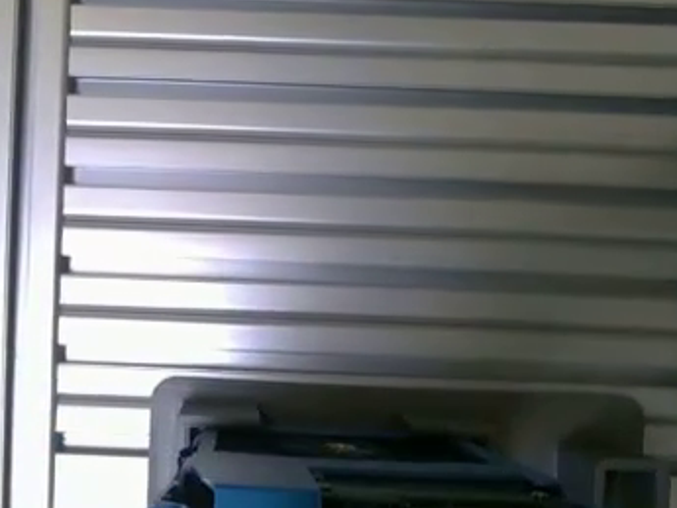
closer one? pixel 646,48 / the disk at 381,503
the disk at 381,503
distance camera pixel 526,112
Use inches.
14in
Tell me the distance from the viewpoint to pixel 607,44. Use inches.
15in
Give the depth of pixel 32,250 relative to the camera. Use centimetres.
33cm
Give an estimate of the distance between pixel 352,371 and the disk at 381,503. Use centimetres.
15cm
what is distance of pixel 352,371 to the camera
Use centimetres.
34cm
